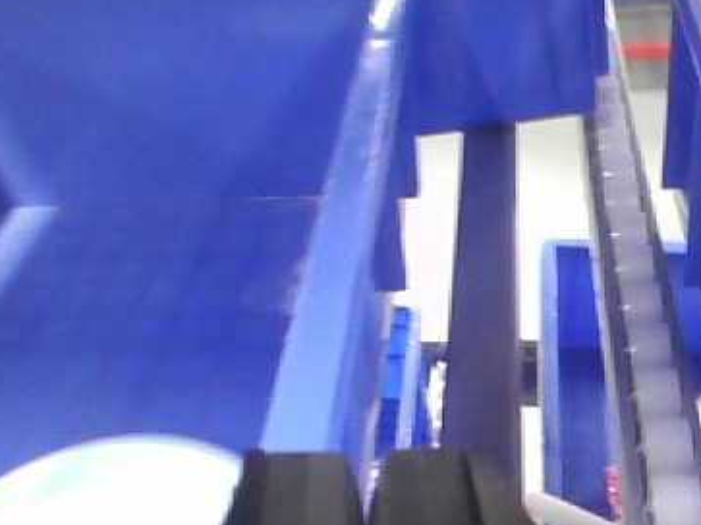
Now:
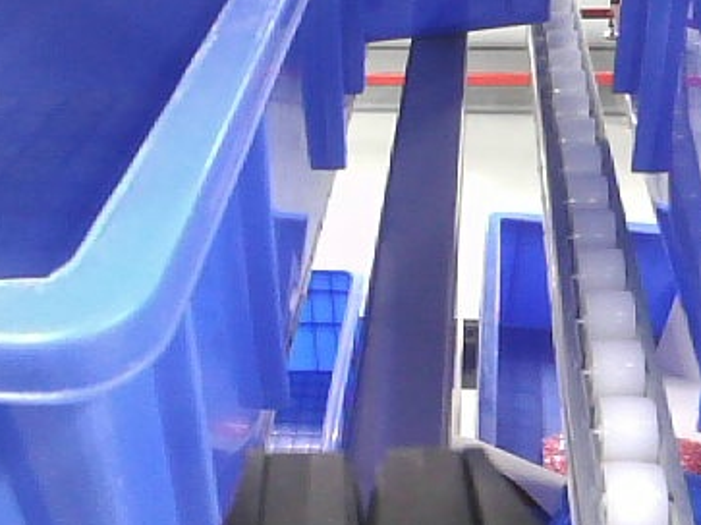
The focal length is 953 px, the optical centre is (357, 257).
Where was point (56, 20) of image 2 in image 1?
[127, 136]
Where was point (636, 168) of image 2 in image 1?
[688, 275]
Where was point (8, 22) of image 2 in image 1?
[82, 140]
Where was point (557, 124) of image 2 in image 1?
[608, 213]
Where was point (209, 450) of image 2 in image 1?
out of view
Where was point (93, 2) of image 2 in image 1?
[161, 120]
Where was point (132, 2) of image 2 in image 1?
[197, 119]
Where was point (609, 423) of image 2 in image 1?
out of view
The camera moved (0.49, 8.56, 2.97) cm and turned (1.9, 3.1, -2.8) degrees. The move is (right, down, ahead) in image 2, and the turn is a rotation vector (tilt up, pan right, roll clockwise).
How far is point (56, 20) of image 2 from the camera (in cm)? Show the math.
Match in image 1: (127, 136)
Lens distortion: small
With the camera's turn undone = (127, 136) rotated by (-1.9, -3.1, 2.8) degrees = (78, 154)
Shift in y = 154 - 20 = 134 px
Pixels from centre = 154 - 257 = -103 px
Depth = (focal length · move down - pixels from centre · move ahead) / shift = (953 · 8.56 - (-103) · 2.97) / 134 = (8157.68 - (-305.91)) / 134 = 8463.59 / 134 = 63.2 cm
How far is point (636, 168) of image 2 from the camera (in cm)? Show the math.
Match in image 1: (688, 275)
Lens distortion: small
With the camera's turn undone = (688, 275) rotated by (-1.9, -3.1, 2.8) degrees = (630, 321)
Shift in y = 321 - 168 = 153 px
Pixels from centre = 321 - 257 = 64 px
Depth = (focal length · move down - pixels from centre · move ahead) / shift = (953 · 8.56 - 64 · 2.97) / 153 = (8157.68 - 190.08) / 153 = 7967.6 / 153 = 52.1 cm
